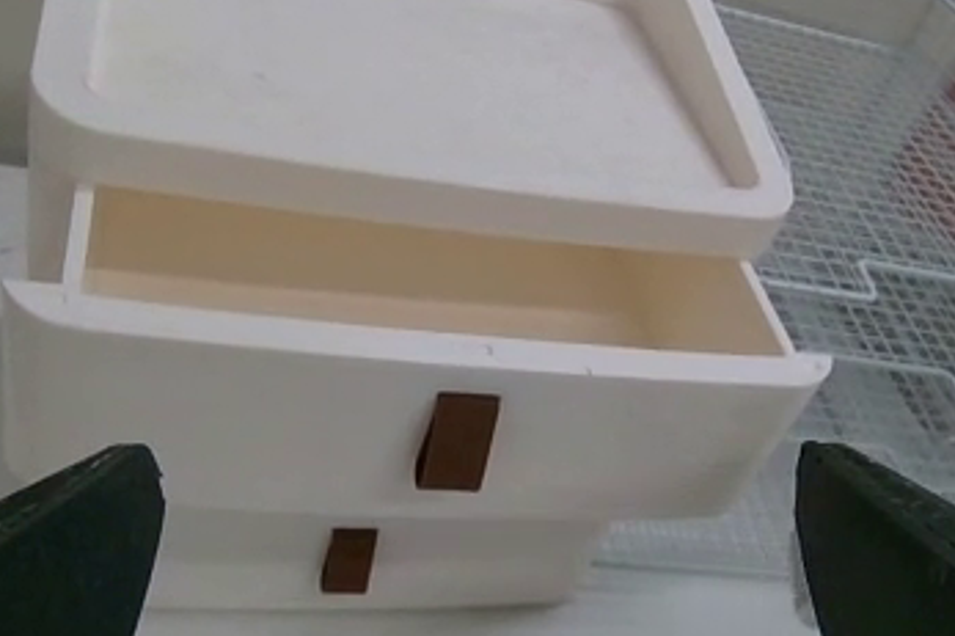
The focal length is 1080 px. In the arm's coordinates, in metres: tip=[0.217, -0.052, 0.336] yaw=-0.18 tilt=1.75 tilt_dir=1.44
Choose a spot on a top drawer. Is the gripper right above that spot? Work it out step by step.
Top drawer: pixel (304, 362)
Going straight down, the gripper lands: below the picture
Error right in the picture ~ -0.025 m
Error up in the picture ~ 0.127 m
Picture right, in the arm's axes = (cos(yaw), sin(yaw)) = (cos(-0.18), sin(-0.18)) = (0.984, -0.179)
Picture up, in the arm's axes = (-sin(yaw), cos(yaw)) = (0.179, 0.984)
Move = error right * picture right + error up * picture up = -0.025 * (0.984, -0.179) + 0.127 * (0.179, 0.984) = (-0.002, 0.129) m
New position = tip + move = (0.217, -0.052) + (-0.002, 0.129) = (0.215, 0.077) m
Length of the move = sqrt((-0.002)**2 + 0.129**2) = 0.129 m
Lined up (within 0.02 m)? 0.129 >= 0.02, so no
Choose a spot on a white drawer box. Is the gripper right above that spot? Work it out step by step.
White drawer box: pixel (224, 560)
Going straight down, the gripper lands: below the picture
Error right in the picture ~ -0.039 m
Error up in the picture ~ 0.200 m
Picture right, in the arm's axes = (cos(yaw), sin(yaw)) = (cos(-0.18), sin(-0.18)) = (0.984, -0.179)
Picture up, in the arm's axes = (-sin(yaw), cos(yaw)) = (0.179, 0.984)
Move = error right * picture right + error up * picture up = -0.039 * (0.984, -0.179) + 0.200 * (0.179, 0.984) = (-0.003, 0.204) m
New position = tip + move = (0.217, -0.052) + (-0.003, 0.204) = (0.214, 0.152) m
Length of the move = sqrt((-0.003)**2 + 0.204**2) = 0.204 m
Lined up (within 0.02 m)? 0.204 >= 0.02, so no
